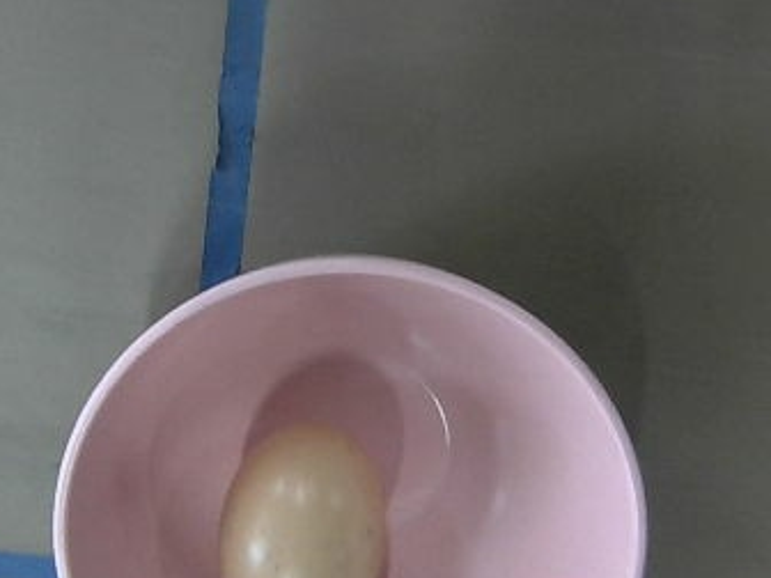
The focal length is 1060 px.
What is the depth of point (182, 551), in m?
0.283
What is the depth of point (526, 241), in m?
0.284
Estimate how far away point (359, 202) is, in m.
0.281
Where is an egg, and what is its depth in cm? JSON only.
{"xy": [301, 528], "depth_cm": 27.1}
